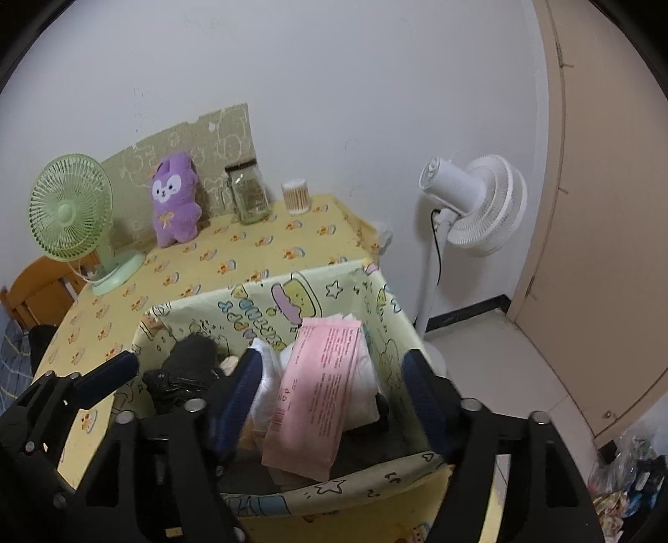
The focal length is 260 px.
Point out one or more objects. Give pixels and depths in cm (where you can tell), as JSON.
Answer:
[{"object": "purple plush rabbit", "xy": [173, 205], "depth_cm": 48.5}, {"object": "yellow cartoon-print fabric bin", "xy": [267, 301], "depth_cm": 19.5}, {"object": "pink packet", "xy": [317, 393], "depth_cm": 12.5}, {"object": "white floor fan", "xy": [471, 205], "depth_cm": 54.4}, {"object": "beige door", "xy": [605, 208]}]

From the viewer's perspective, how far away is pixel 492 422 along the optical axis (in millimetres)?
63

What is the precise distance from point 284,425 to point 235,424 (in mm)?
48

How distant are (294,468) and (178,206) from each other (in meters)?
0.578

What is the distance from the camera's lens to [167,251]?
1.680ft

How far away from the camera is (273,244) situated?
1.472ft

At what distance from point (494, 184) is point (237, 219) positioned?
0.633m

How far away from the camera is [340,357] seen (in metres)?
0.136

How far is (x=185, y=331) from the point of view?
0.634ft

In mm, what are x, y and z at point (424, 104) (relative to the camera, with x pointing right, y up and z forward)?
(256, 508, 545)

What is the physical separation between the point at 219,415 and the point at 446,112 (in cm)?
82.6

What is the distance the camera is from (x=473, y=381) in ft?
3.022

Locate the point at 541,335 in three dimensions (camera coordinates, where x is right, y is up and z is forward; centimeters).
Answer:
(99.5, -22.5, 90.8)

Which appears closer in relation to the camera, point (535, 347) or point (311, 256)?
point (311, 256)

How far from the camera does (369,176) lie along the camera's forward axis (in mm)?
658

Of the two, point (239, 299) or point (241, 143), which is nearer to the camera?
point (239, 299)

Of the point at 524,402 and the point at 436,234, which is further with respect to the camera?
the point at 524,402

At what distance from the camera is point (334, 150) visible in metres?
0.595
